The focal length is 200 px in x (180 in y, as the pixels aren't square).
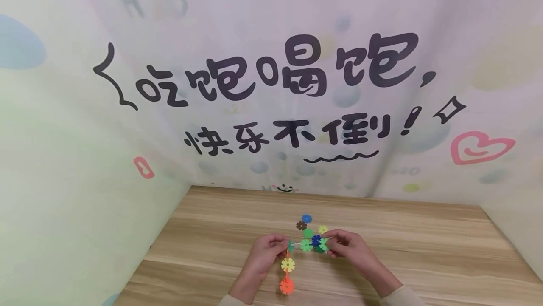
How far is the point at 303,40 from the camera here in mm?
384

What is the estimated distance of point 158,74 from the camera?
457 mm

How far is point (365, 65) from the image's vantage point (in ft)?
1.285

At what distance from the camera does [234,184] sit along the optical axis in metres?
0.757

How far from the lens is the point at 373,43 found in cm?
36.6

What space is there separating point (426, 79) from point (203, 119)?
1.672ft

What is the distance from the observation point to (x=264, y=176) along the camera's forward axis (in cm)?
69.8

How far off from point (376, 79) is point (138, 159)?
24.53 inches

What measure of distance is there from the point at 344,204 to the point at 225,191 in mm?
439

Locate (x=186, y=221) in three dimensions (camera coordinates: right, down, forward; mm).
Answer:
(-284, 252, 673)

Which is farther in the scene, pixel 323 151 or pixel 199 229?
pixel 199 229

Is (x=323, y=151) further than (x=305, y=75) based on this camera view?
Yes

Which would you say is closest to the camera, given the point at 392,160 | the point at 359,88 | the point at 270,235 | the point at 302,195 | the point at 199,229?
the point at 359,88

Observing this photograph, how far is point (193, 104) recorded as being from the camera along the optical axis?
0.501 m

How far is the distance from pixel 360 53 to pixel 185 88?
38.2 cm

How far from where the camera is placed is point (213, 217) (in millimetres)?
681

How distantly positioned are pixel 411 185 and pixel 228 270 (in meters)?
0.619

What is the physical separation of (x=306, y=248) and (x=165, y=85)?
55.7cm

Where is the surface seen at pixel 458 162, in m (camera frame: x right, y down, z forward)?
(0.510, 0.027, 0.555)

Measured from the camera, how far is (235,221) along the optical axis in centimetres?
66.5

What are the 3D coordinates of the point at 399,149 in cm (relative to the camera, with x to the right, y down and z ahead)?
(34.1, -1.0, 54.4)

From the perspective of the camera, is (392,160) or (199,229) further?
(199,229)

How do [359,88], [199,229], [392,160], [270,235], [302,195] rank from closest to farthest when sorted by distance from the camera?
[359,88] < [270,235] < [392,160] < [199,229] < [302,195]
